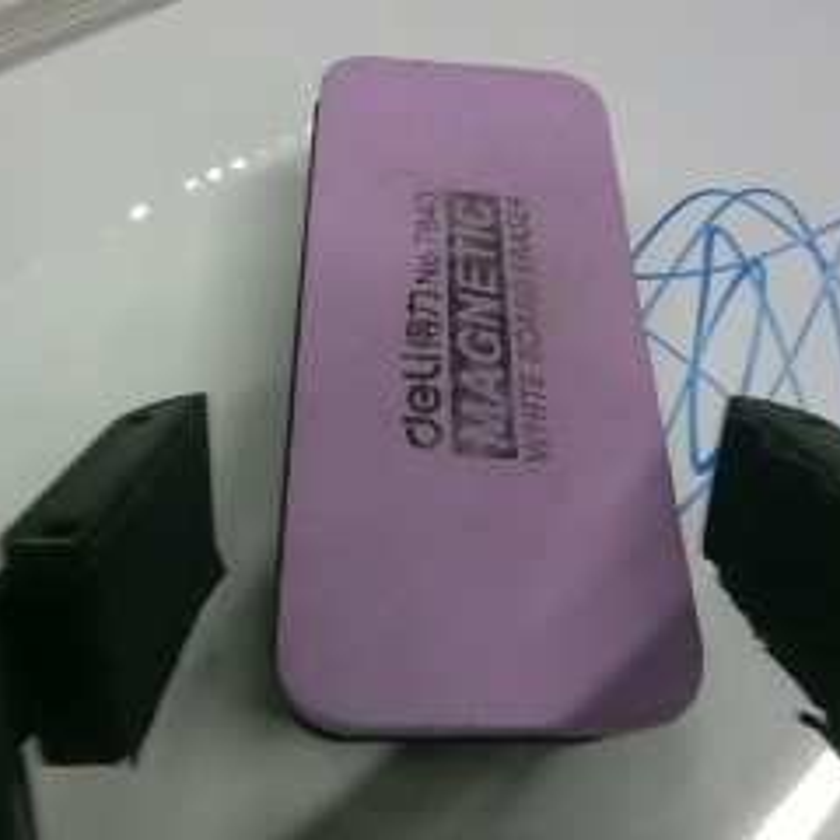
Estimate how far from the lens the purple-backed eraser at <488, 607> is. -> 3.2 inches
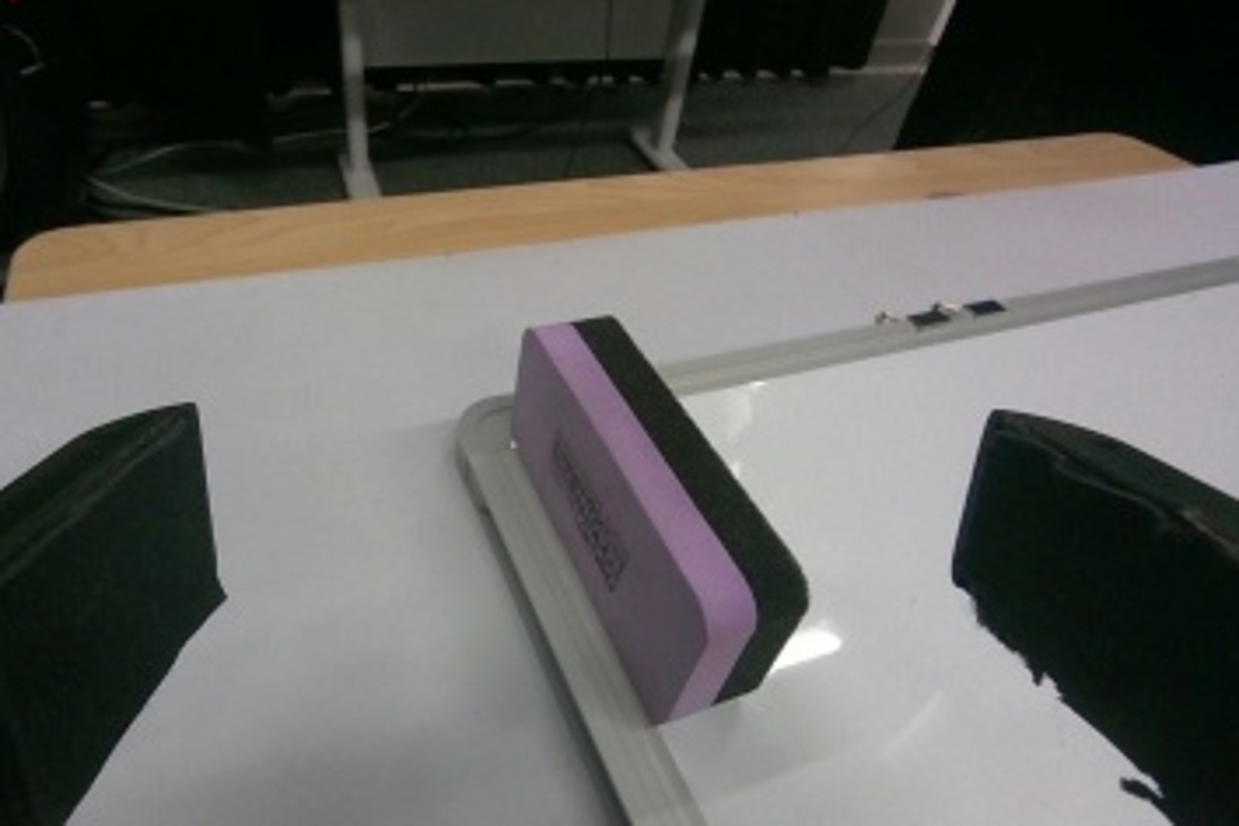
Estimate how far from the lens the eraser at <687, 572> is. -> 6.4 inches
